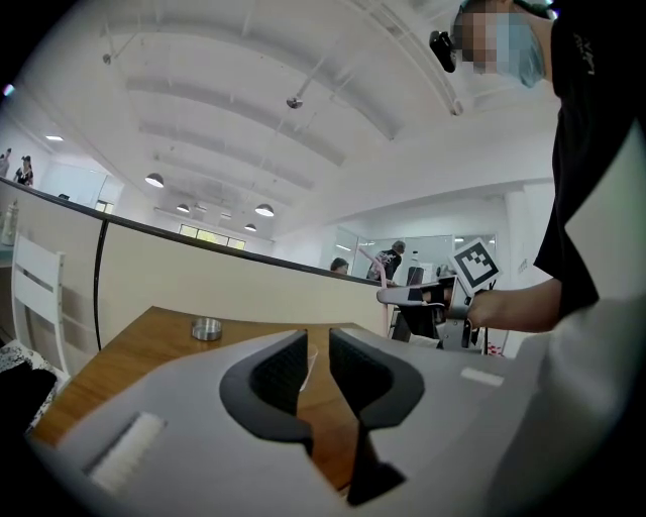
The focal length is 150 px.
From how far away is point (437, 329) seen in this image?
176mm

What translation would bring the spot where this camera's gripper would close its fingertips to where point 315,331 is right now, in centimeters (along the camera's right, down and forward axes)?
(-3.3, 29.3, 54.3)

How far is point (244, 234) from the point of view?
5.190 m

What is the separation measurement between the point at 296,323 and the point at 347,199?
9.790 ft

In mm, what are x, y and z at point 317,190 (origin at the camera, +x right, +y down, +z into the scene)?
(-103, -1948, 4296)

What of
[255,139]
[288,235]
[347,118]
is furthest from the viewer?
[288,235]

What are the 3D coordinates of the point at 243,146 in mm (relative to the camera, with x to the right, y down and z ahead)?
(-1868, -2649, 2992)

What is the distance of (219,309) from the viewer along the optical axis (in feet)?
1.705

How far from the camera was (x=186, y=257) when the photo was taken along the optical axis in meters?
0.455

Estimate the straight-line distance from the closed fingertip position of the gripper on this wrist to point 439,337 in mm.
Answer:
184

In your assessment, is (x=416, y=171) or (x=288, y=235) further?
(x=288, y=235)

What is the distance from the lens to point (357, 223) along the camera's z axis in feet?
14.097

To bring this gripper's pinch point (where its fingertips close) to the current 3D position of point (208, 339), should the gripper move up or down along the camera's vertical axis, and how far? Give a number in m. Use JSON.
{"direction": "down", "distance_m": 0.190}

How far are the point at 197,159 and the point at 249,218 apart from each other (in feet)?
8.593

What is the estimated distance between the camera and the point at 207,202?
4.578m

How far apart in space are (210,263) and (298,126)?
3.343m

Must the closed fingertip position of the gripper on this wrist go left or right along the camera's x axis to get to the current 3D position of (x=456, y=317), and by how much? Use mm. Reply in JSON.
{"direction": "right", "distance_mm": 172}

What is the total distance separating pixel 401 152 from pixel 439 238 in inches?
87.71

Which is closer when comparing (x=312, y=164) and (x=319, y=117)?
(x=319, y=117)

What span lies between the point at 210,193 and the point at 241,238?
202.3 cm

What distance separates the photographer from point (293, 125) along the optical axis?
8.231 ft

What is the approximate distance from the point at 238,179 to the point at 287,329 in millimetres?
5062

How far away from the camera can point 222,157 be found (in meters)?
3.195

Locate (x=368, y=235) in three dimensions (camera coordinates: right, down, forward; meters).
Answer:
(1.521, -0.644, 4.679)

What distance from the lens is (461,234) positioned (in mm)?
2657

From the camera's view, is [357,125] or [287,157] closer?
[357,125]

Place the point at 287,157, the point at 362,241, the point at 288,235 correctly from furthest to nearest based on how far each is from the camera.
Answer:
the point at 288,235 > the point at 362,241 > the point at 287,157
